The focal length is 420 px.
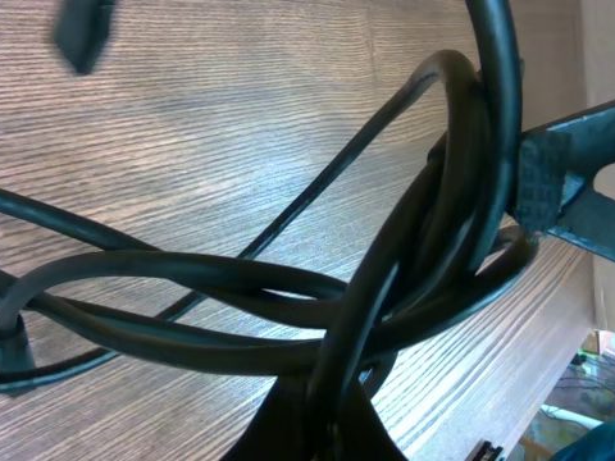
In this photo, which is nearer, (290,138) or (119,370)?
(119,370)

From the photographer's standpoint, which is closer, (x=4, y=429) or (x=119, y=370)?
(x=4, y=429)

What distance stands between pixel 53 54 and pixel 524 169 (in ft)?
0.63

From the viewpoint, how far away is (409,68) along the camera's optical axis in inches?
13.07

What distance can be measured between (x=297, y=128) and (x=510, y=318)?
0.36 meters

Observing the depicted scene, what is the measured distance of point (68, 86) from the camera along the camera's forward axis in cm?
18.3

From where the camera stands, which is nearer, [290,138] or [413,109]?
[290,138]

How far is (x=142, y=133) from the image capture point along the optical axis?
0.671 feet

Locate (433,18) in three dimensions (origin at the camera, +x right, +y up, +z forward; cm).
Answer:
(10.8, 18.2, 35.1)

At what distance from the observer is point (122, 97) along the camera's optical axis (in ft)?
0.65

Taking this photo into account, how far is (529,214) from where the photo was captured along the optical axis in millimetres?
77

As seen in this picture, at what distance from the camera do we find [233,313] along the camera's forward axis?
0.790 ft

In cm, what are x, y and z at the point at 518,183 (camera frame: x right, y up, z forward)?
(3.9, 0.9, 7.5)

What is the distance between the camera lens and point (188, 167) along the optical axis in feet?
0.72

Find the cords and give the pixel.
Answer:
[423,258]

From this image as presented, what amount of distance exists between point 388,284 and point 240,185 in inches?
6.81

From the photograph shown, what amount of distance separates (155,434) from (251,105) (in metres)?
0.18

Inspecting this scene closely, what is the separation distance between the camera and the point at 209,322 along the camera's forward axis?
231 mm
